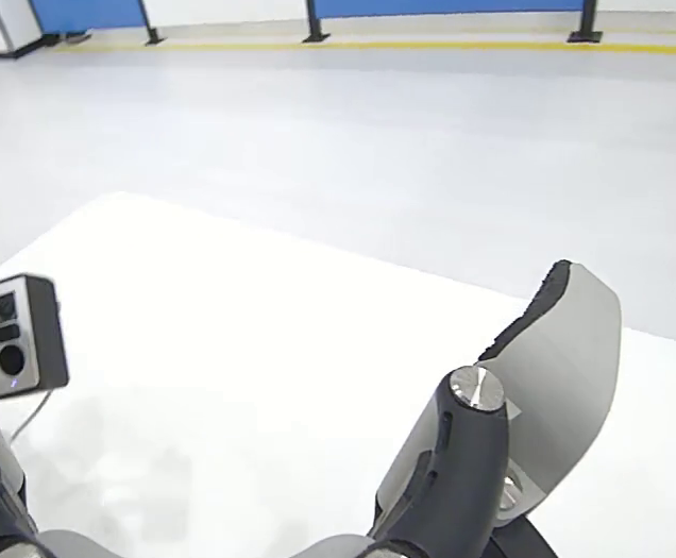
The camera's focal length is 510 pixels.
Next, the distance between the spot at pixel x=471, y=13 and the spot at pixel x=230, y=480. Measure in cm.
290.9
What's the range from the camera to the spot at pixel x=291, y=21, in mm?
3209
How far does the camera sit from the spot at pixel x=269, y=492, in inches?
15.2
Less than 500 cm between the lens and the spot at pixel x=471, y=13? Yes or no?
Yes.
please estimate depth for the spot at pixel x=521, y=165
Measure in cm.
186.9
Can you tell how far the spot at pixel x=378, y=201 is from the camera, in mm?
1795
